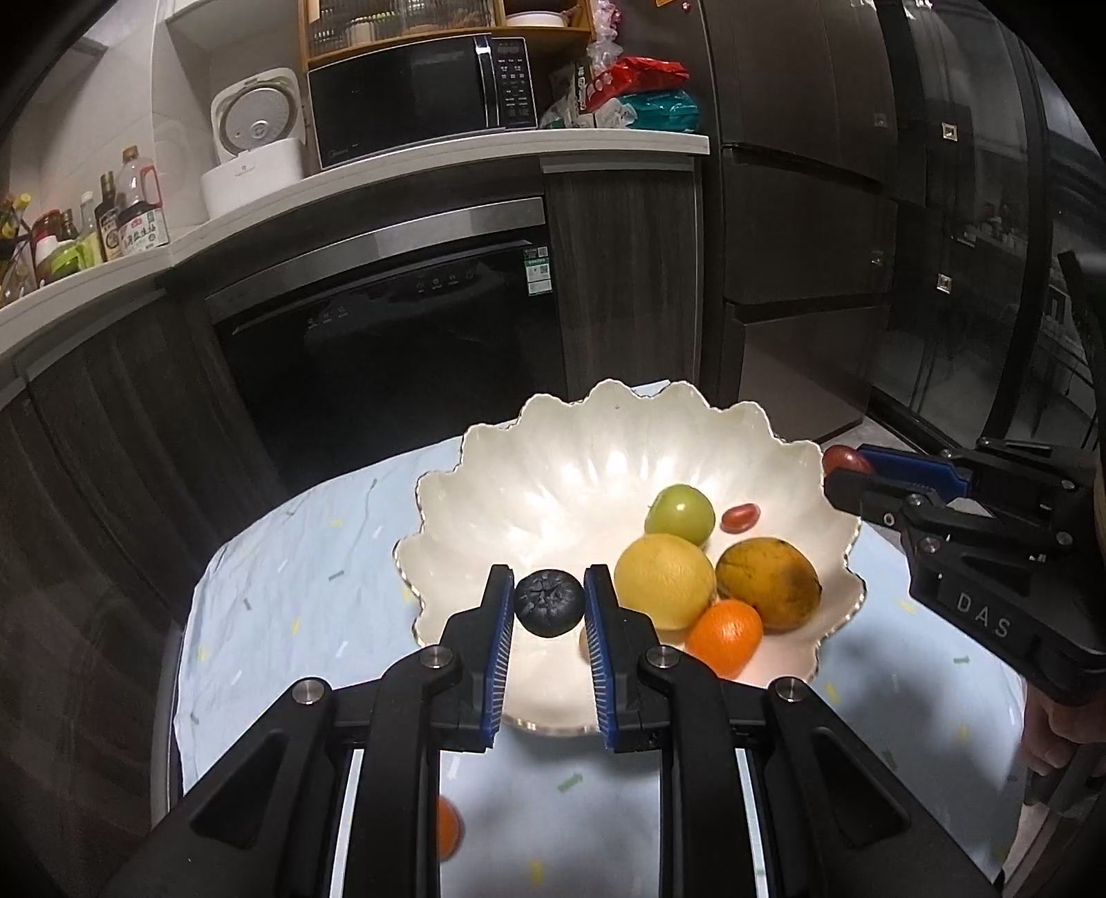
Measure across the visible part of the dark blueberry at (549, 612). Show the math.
Actual size ≈ 2.0 cm
Edges: (549, 568), (549, 638)
Size in pixels = 638 - 568 = 70 px
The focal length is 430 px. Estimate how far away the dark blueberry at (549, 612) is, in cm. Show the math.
Depth = focal length * actual size / size in pixels = 430 * 2.0 / 70 = 12.3 cm
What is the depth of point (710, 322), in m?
0.834
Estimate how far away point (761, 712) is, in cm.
6.3
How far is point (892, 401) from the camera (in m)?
1.115
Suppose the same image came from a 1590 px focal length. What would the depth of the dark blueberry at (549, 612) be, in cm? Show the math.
Depth = focal length * actual size / size in pixels = 1590 * 2.0 / 70 = 45.4 cm
